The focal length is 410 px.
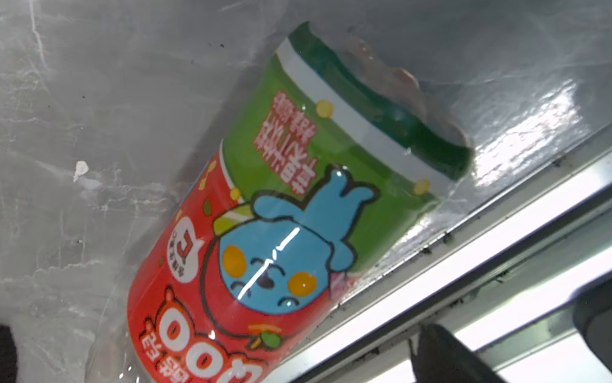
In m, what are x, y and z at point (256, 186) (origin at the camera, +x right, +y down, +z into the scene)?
(-0.014, -0.002, 0.115)

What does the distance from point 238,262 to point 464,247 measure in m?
0.092

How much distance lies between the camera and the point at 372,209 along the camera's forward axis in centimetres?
11.0

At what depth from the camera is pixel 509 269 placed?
0.176 m

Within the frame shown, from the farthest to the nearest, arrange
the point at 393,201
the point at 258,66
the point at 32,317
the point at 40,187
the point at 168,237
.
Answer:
the point at 32,317 → the point at 40,187 → the point at 258,66 → the point at 168,237 → the point at 393,201

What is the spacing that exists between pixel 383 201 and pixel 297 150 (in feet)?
0.078

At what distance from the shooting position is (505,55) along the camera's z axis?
14.8cm

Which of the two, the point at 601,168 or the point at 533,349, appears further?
the point at 533,349

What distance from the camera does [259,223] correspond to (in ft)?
0.383

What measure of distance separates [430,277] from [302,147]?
0.096 metres

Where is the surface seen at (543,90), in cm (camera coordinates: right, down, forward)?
(7.5, -3.3, 15.0)

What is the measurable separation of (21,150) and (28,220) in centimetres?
3.9

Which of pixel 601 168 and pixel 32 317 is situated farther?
pixel 32 317

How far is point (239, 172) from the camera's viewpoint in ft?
0.386

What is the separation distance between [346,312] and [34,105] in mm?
179

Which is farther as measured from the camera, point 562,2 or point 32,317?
point 32,317

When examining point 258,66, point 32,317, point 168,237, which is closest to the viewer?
point 168,237

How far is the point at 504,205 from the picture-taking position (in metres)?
0.167

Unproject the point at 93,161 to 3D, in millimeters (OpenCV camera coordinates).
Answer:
(-107, -13, 191)

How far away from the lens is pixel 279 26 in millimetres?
155

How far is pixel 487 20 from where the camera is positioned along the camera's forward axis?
145 millimetres

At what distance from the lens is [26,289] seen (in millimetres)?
228
